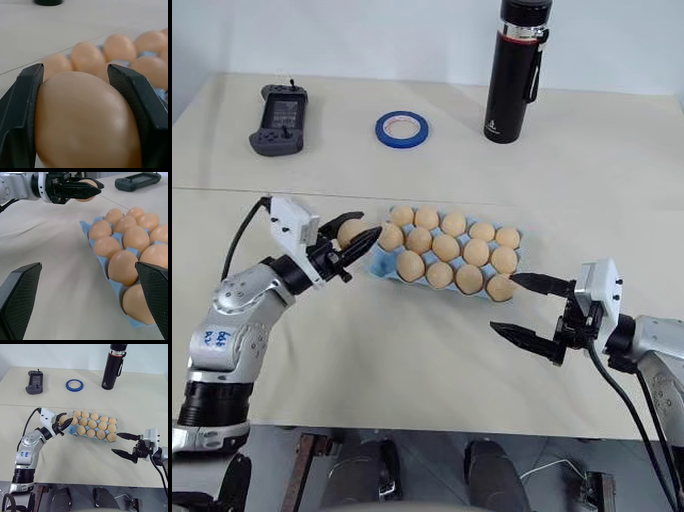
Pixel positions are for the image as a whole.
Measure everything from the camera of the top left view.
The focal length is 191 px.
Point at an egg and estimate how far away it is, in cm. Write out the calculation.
Pixel: (87, 125)
Edge pixels: (35, 122), (134, 122)
Span in the image = 134 - 35 = 99 px
True span ≈ 3.6 cm
Distance from the camera = focal length * true span / span in the image = 191 * 3.6 / 99 = 6.9 cm
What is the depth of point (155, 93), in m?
0.069
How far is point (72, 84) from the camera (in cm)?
7.9
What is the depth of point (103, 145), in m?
0.062
